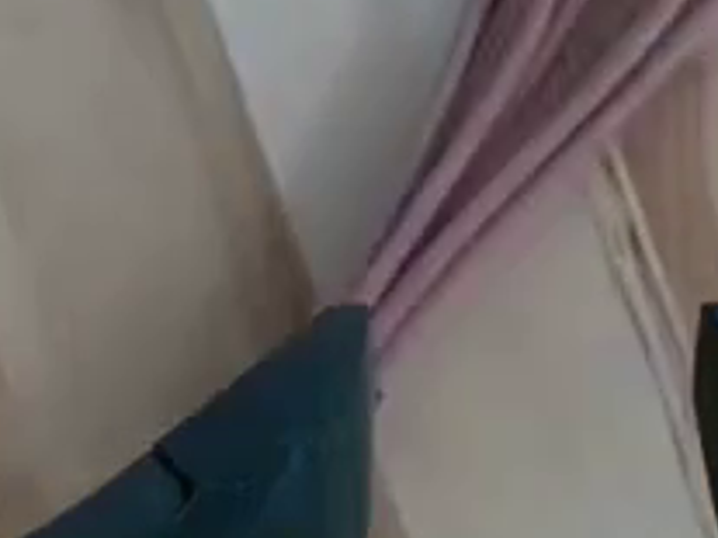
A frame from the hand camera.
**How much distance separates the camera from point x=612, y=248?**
~147 mm.

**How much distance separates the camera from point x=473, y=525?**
~154 mm.

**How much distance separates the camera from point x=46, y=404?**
~158 mm.

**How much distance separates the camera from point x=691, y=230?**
~145 mm.

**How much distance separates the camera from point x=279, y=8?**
~148 mm.

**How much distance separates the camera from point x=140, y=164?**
~153 mm.

